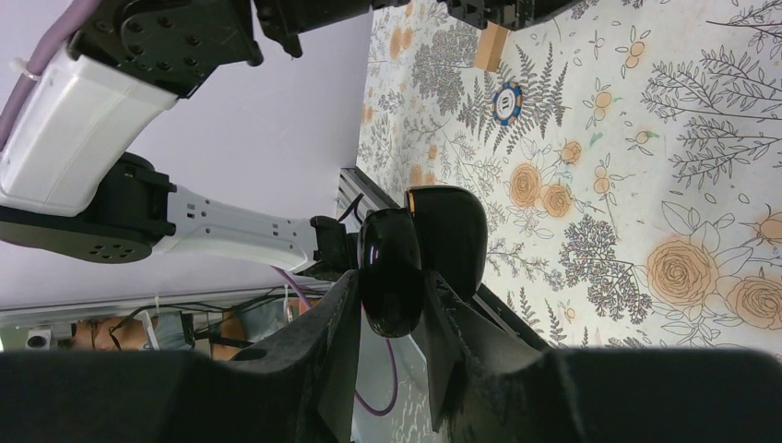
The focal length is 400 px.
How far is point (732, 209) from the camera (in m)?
0.212
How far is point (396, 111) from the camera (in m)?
0.607
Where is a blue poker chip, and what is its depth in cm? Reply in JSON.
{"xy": [506, 101], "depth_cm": 37.6}
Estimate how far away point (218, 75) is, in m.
0.719
